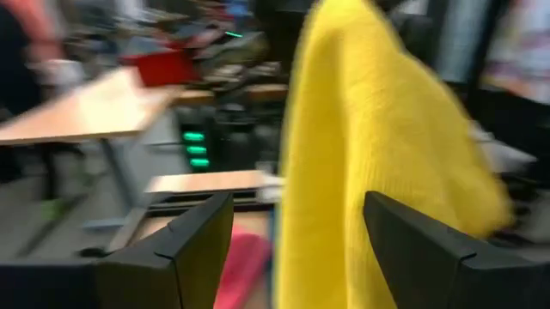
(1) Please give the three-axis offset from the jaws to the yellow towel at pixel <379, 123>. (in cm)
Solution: The fingertips need to go 3.2 centimetres to the right, 2.9 centimetres up and 1.6 centimetres forward.
